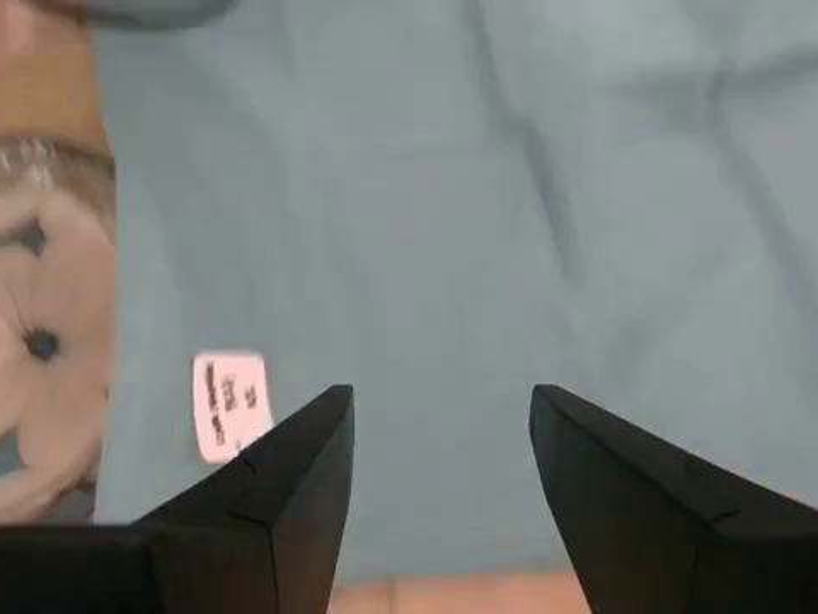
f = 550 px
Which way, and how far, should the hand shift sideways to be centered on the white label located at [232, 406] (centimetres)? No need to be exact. I need to move sideways to line up with the white label located at [232, 406], and the move is 9 centimetres left.
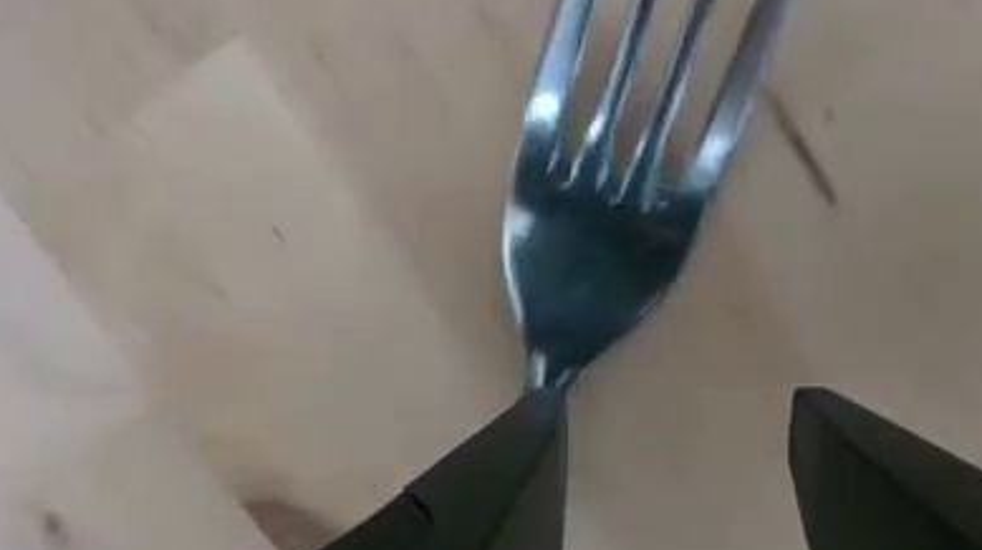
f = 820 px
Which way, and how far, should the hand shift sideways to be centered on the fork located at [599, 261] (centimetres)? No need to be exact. I need to move sideways to line up with the fork located at [599, 261], and the move is 1 centimetre left.
